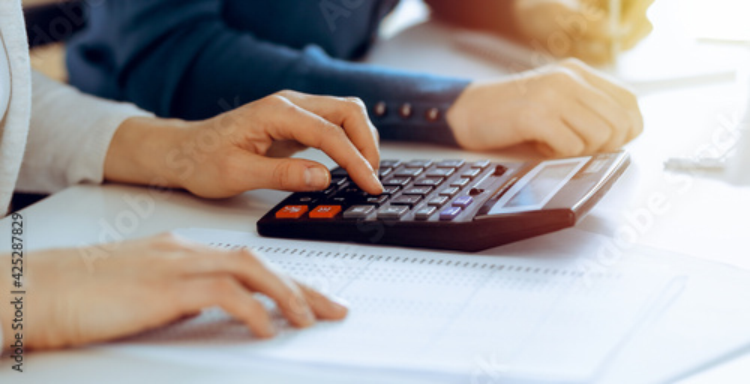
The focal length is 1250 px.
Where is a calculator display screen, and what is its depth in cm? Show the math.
Position in the image: (539, 186)
Opposite edges: (489, 213), (588, 158)
Apparent span = √((588 − 489)² + (213 − 158)²) = 113 px
Real span ≈ 5.3 cm
Depth = focal length × real span ÷ apparent span = 1250 × 5.3 ÷ 113 = 58.6 cm
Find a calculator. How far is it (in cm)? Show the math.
Position in the image: (450, 203)
Opposite edges: (258, 224), (621, 173)
Apparent span = √((621 − 258)² + (224 − 173)²) = 367 px
Real span ≈ 17.2 cm
Depth = focal length × real span ÷ apparent span = 1250 × 17.2 ÷ 367 = 58.6 cm
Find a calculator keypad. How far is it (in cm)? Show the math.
Position in the image: (396, 195)
Opposite edges: (276, 213), (495, 171)
Apparent span = √((495 − 276)² + (213 − 171)²) = 223 px
Real span ≈ 10.8 cm
Depth = focal length × real span ÷ apparent span = 1250 × 10.8 ÷ 223 = 60.5 cm
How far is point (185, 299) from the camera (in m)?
0.499
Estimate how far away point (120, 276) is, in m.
0.505
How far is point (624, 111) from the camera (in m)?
0.696
